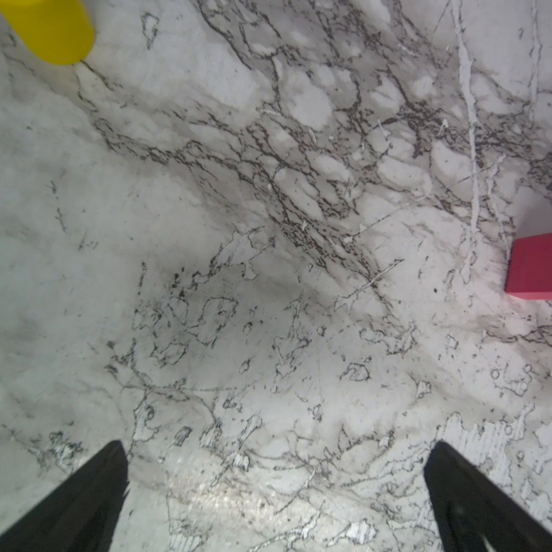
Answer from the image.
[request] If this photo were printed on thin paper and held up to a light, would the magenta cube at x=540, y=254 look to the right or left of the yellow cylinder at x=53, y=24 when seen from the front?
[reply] right
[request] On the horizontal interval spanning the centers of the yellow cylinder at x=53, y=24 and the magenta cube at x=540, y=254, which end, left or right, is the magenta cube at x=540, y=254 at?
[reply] right
